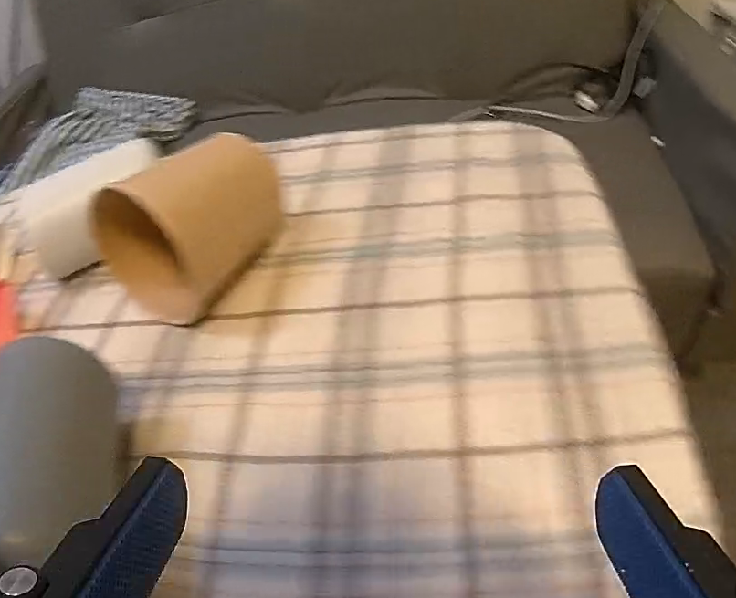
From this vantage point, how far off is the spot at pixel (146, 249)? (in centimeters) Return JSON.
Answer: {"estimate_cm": 32.7}
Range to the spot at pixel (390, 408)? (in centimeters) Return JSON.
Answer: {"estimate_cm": 24.7}
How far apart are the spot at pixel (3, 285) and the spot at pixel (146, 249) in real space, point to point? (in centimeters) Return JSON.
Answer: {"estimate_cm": 10.4}
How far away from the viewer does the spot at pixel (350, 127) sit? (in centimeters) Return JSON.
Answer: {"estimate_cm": 89.3}
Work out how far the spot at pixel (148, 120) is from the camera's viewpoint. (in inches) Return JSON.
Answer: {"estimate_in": 37.1}
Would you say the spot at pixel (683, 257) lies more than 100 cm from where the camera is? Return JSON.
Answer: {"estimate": false}
